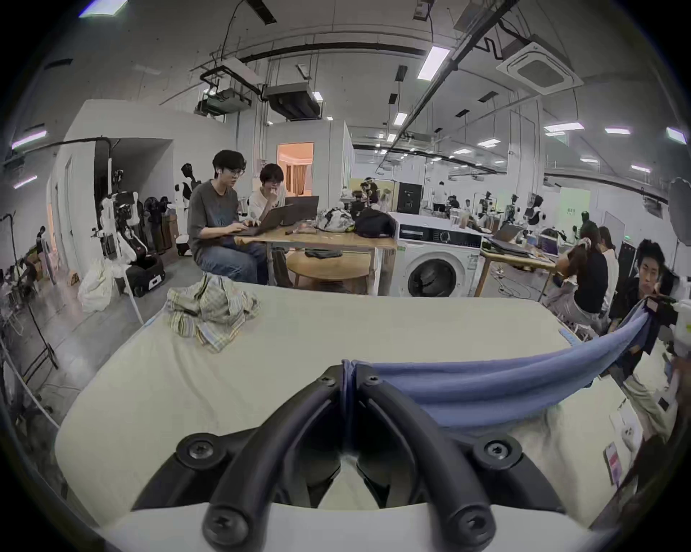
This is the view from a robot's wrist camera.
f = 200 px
Query: What distance separates the surface at (482, 254) from the surface at (199, 198)?
Result: Approximately 1.92 metres.
Query: What is the Euclidean distance between the surface at (174, 346) and the surface at (399, 108)?
Result: Approximately 8.68 metres.
Query: The surface at (224, 193) or the surface at (174, 346), which one's closer?
Result: The surface at (174, 346).
Query: Checking: how far is the surface at (310, 99) from my camera right now?
Result: Approximately 3.64 metres.
Query: Now find how far the surface at (224, 193) is from the surface at (326, 194).
Result: Approximately 4.59 metres.
Query: Depth to the surface at (326, 194), please.
Result: Approximately 5.51 metres.
